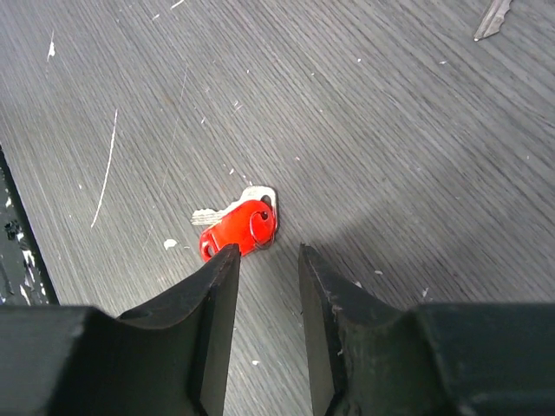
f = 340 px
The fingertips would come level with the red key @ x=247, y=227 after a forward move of 1.2 cm.
